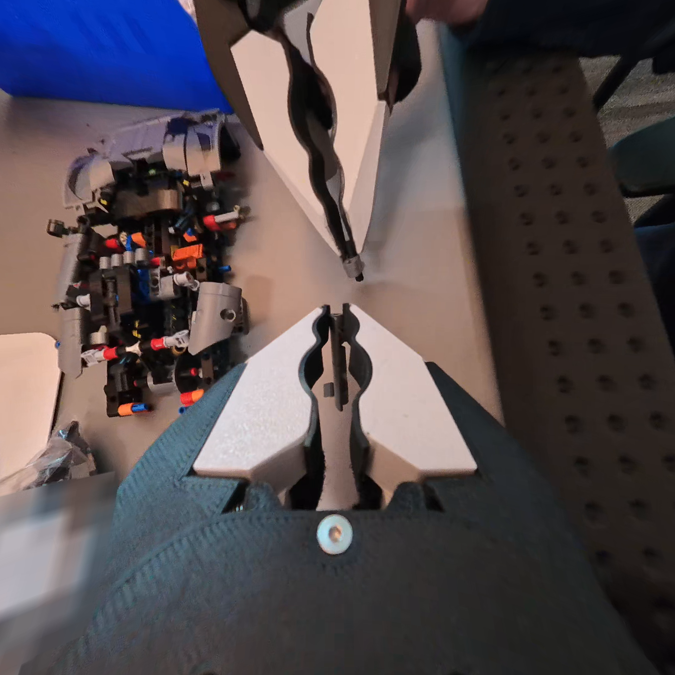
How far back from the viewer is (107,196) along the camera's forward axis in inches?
8.27

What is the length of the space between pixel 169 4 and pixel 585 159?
294 millimetres

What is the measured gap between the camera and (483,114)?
0.211 meters

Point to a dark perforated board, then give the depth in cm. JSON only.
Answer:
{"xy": [569, 291], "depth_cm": 17.6}

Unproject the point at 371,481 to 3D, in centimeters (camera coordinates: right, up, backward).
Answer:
(2.2, -9.4, -18.5)

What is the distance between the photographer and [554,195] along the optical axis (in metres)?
0.191

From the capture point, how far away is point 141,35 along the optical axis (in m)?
0.207

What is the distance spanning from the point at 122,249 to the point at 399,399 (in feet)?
0.827

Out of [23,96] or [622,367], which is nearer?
[622,367]

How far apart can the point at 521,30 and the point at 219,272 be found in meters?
0.286

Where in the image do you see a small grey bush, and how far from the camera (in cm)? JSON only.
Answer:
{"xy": [352, 265], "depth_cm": 15.4}

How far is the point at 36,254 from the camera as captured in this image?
256 mm

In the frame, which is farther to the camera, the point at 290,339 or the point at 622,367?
the point at 622,367

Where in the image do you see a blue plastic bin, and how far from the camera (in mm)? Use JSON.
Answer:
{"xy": [102, 47], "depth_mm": 223}

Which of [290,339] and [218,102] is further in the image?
[218,102]

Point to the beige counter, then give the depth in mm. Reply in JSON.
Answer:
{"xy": [291, 262], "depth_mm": 226}

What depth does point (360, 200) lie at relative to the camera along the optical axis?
0.456 feet

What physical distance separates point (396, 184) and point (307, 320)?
0.568 ft

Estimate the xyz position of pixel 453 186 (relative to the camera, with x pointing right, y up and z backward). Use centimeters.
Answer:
(9.2, 11.9, -22.4)

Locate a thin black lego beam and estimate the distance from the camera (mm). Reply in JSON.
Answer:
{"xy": [339, 361], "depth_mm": 144}

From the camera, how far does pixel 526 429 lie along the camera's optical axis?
16.7 centimetres

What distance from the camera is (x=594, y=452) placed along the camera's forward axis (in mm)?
156
